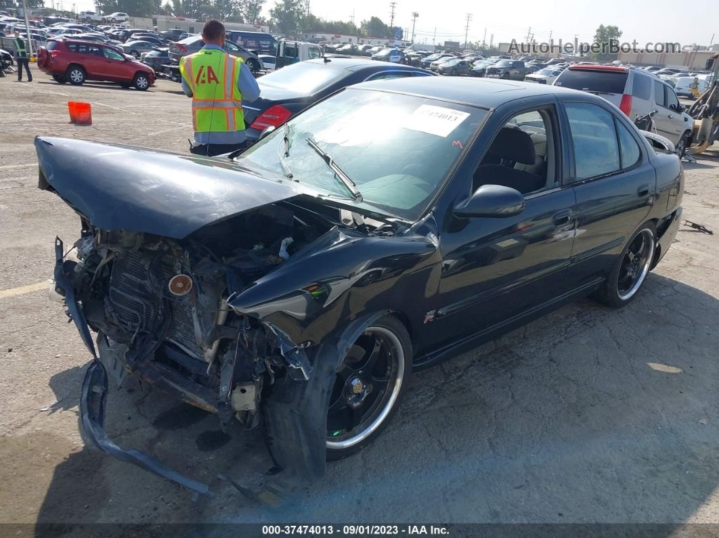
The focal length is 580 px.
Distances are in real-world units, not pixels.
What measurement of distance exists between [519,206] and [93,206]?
2079 millimetres

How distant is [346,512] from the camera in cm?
261

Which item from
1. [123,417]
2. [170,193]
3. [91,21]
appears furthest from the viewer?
[91,21]

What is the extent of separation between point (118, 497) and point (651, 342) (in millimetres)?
3804

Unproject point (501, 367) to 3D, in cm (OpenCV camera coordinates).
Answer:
(95, 66, 391)

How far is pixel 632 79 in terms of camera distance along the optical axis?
11.5 metres

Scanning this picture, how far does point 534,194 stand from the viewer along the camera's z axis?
3.60 meters

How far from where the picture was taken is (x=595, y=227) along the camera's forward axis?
4.06 m

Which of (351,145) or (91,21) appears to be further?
(91,21)

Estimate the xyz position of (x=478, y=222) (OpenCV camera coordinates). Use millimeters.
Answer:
(656, -258, 3207)

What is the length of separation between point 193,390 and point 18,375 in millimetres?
1406

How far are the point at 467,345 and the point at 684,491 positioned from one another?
4.27ft

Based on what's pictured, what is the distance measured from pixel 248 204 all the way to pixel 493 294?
5.41ft

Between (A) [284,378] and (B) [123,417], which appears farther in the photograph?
(B) [123,417]

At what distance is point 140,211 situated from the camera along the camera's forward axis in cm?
242

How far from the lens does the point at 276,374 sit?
8.46ft

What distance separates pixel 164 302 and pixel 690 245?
628 cm

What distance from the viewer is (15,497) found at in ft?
8.31

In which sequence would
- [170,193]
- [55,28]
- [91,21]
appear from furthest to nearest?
[91,21] → [55,28] → [170,193]

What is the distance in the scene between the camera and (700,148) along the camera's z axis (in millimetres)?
13680

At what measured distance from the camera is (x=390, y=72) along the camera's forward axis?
884 centimetres

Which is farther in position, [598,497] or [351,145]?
[351,145]

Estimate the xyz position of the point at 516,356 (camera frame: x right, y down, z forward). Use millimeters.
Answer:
(1095, 615, 4062)
